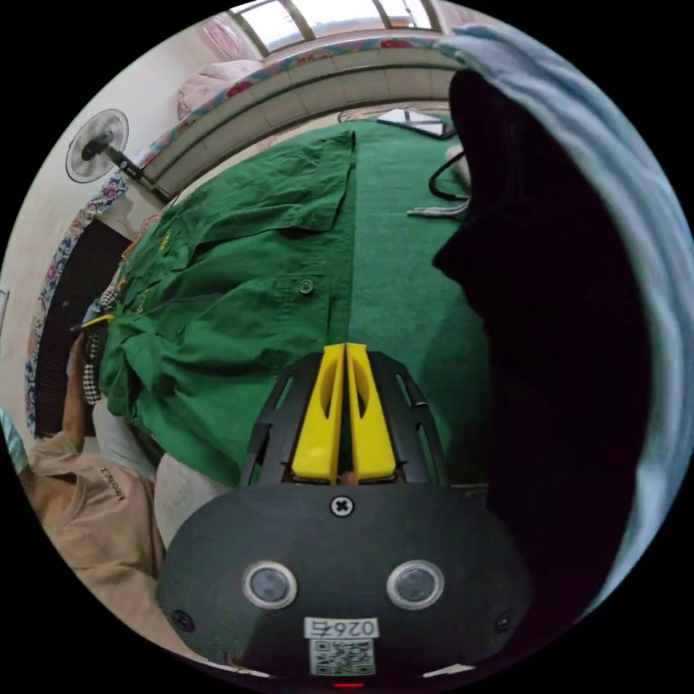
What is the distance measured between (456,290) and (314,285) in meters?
0.166

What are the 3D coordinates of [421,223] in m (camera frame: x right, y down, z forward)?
(0.098, -0.170, 0.230)

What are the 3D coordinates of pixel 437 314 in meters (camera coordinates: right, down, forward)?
(0.096, -0.038, 0.202)

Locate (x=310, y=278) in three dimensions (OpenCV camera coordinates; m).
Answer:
(-0.046, -0.088, 0.238)

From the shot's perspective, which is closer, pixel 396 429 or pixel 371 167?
pixel 396 429

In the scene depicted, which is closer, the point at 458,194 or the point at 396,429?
the point at 396,429

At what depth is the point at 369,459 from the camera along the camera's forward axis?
0.063 m

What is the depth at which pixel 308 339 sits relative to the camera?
21.7 centimetres

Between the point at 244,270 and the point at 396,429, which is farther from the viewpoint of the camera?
the point at 244,270

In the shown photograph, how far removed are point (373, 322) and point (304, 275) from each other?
0.106 metres

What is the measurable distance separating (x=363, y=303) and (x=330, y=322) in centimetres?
4.3

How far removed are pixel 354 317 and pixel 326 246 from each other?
4.36 inches

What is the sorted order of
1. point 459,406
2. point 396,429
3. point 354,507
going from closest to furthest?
point 354,507 < point 396,429 < point 459,406

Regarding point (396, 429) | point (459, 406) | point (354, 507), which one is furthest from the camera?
point (459, 406)

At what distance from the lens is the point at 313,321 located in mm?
224

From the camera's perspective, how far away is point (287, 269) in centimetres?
24.8

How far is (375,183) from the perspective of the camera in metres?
0.267

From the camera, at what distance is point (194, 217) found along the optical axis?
40.3 cm

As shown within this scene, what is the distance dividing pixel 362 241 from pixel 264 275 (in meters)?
0.139

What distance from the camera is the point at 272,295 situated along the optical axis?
0.236m

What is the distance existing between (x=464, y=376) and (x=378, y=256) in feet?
0.559

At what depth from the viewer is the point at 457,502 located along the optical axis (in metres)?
0.042

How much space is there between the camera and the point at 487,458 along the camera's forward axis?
157mm
